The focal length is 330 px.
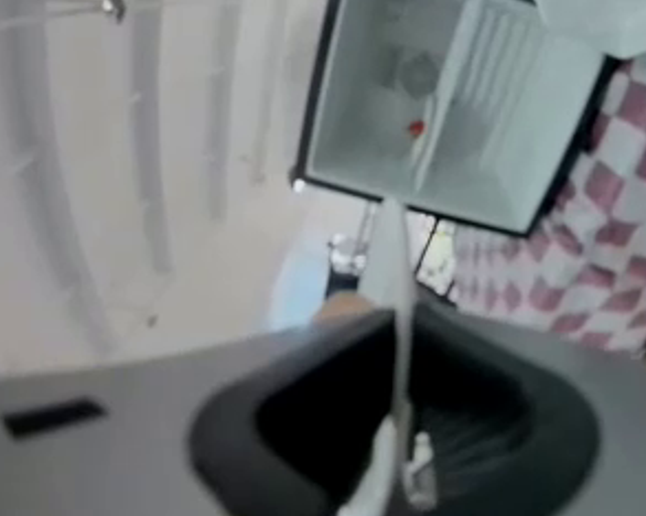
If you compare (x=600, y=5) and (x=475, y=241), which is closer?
(x=600, y=5)

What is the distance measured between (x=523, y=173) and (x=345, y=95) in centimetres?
38.2

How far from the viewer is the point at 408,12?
503 millimetres

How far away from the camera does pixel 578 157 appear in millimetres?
439

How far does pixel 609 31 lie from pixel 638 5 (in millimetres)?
50

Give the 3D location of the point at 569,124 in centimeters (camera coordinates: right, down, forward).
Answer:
(39.0, -19.2, 40.3)

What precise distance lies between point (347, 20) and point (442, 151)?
37.9 cm

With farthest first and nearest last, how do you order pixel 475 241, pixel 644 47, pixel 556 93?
pixel 475 241
pixel 556 93
pixel 644 47

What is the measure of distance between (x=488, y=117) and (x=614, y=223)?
349 mm

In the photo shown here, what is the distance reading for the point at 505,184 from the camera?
613 mm

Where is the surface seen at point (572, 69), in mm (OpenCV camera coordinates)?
(413, -294, 389)

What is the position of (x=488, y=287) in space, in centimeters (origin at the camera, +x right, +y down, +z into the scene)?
(38.9, 8.9, 75.7)

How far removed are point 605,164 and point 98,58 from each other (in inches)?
134.42

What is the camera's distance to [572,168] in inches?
17.96

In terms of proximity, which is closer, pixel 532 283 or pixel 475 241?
pixel 532 283

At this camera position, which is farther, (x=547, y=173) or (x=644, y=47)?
(x=547, y=173)

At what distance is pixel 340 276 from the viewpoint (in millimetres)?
1236

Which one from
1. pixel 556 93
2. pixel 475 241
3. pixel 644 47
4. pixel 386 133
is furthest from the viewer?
pixel 475 241

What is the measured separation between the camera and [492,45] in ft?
1.644

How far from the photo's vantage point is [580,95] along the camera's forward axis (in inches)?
14.57

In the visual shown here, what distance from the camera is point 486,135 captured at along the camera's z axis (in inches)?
24.78

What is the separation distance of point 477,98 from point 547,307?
0.446 metres

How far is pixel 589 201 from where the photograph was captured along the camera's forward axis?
41.1cm
